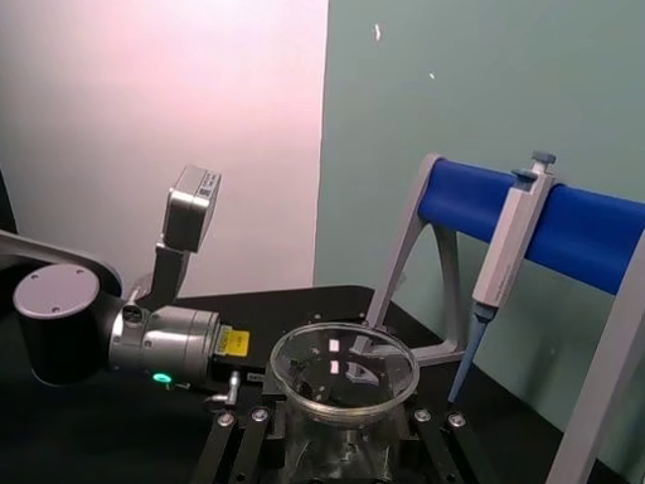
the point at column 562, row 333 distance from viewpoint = 53.8 centimeters.
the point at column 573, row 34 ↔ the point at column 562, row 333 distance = 31.1 centimeters.
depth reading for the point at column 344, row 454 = 14.0 centimeters.
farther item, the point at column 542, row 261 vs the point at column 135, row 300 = The point at column 542, row 261.
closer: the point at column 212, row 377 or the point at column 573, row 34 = The point at column 212, row 377.
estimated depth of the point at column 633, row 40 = 43.8 centimeters.
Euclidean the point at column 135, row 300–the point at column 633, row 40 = 47.5 centimeters.
